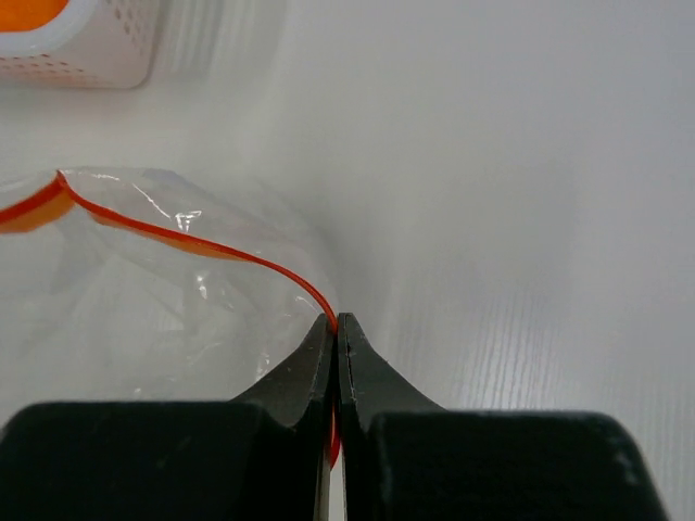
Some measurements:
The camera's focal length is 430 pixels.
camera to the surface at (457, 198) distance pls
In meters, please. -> 0.28 meters.
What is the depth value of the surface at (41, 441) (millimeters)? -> 32 millimeters.
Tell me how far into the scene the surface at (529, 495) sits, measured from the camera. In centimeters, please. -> 3 centimeters.
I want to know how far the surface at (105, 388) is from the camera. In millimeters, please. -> 298 millimeters.
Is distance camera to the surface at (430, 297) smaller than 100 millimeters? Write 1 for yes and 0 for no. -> 0
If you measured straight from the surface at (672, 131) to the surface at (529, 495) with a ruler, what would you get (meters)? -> 0.32 meters.
